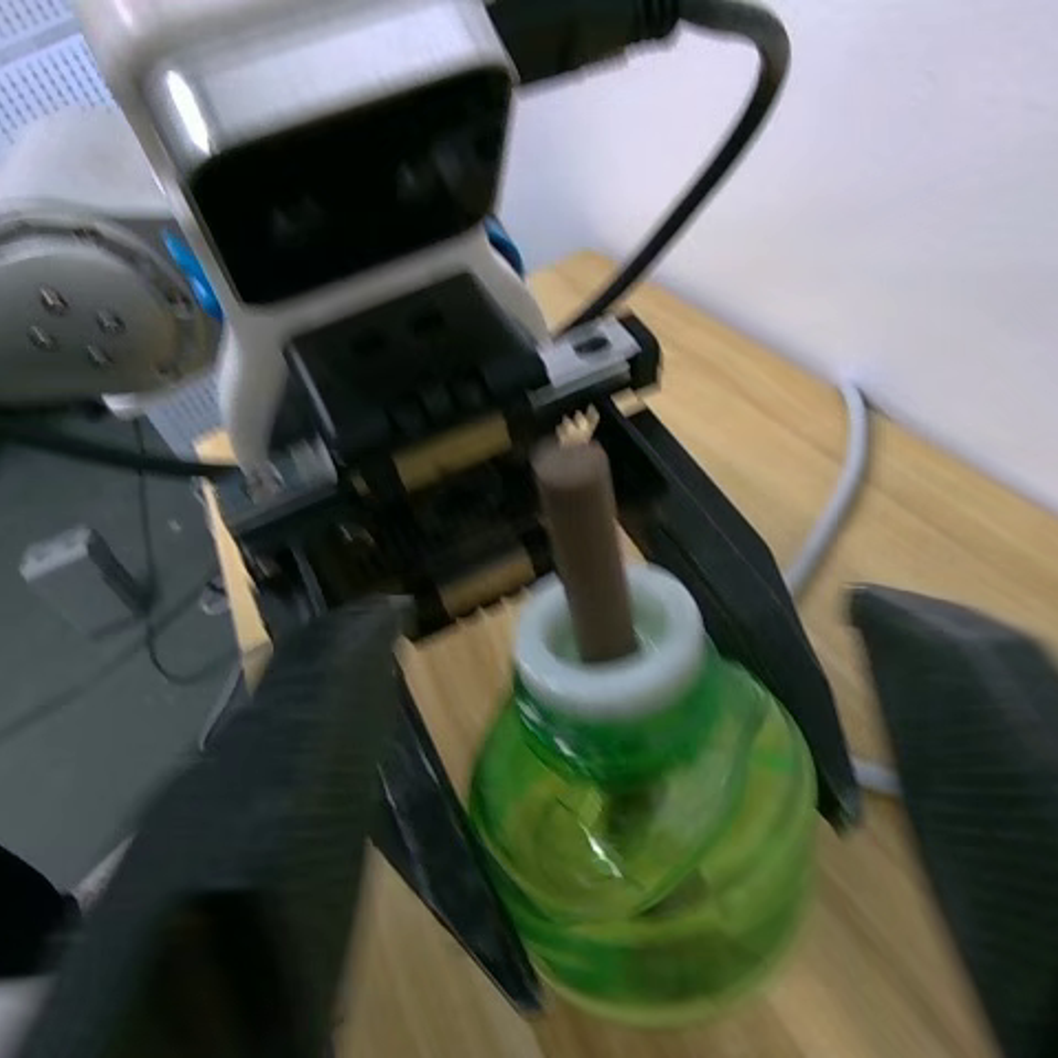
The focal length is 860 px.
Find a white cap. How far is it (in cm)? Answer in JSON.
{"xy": [627, 688], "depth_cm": 10.1}
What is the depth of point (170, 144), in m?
0.099
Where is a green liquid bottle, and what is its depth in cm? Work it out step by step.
Location: (640, 805)
Edge pixels: (538, 591), (741, 997)
Size in pixels = sqrt((741 - 538)**2 + (997 - 591)**2) = 454 px
True size ~ 6.2 cm
Distance from the camera = focal length * true size / size in pixels = 860 * 6.2 / 454 = 11.7 cm
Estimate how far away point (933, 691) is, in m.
0.083
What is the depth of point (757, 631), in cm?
13.9
